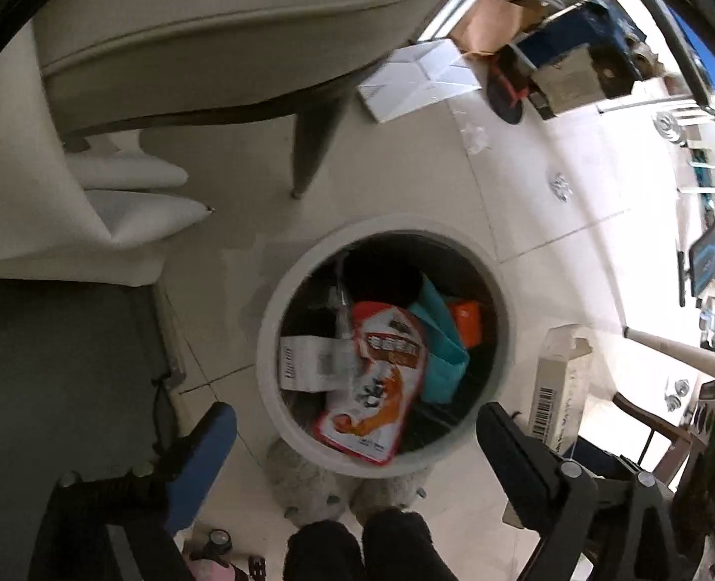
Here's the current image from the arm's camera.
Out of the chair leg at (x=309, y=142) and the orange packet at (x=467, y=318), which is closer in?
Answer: chair leg
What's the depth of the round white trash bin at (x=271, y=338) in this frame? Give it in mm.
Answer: 221
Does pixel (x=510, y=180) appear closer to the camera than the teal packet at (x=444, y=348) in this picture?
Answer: no
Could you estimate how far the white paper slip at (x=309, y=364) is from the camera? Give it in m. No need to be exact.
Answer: 0.24
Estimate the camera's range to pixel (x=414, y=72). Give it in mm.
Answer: 445
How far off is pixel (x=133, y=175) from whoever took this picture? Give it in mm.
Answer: 205
